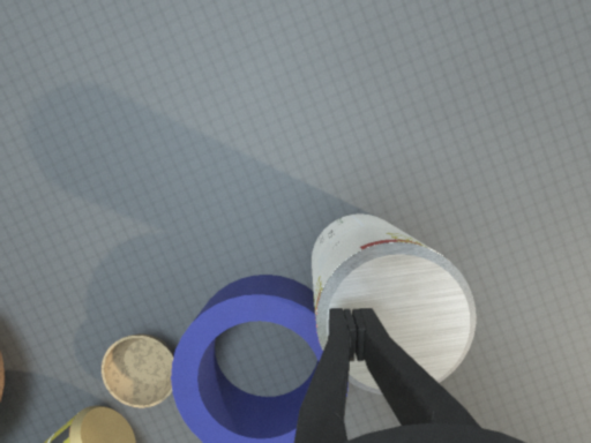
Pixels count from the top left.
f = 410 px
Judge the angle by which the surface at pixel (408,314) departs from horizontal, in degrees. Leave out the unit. 0
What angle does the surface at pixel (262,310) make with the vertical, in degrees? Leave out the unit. 90
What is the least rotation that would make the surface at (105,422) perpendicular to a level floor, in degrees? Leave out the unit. 0
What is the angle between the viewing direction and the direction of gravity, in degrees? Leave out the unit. 7
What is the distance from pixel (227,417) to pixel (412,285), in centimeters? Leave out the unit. 17
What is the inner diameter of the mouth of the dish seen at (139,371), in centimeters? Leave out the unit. 5
